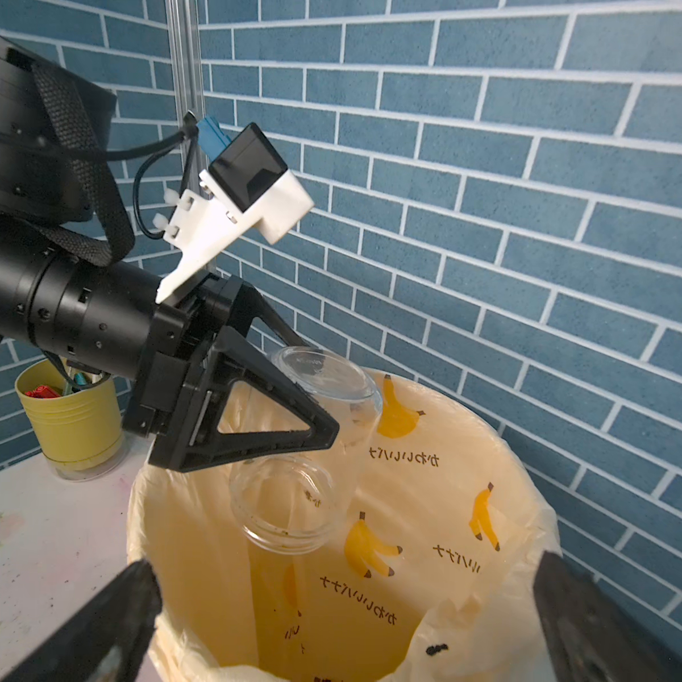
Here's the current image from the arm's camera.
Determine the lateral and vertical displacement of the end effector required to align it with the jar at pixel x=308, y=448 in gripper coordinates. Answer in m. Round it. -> 0.01 meters to the left, 0.04 meters down.
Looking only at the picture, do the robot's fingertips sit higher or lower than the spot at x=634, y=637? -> Higher.
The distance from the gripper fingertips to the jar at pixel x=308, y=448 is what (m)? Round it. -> Approximately 0.10 meters.
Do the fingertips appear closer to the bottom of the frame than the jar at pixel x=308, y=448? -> Yes.
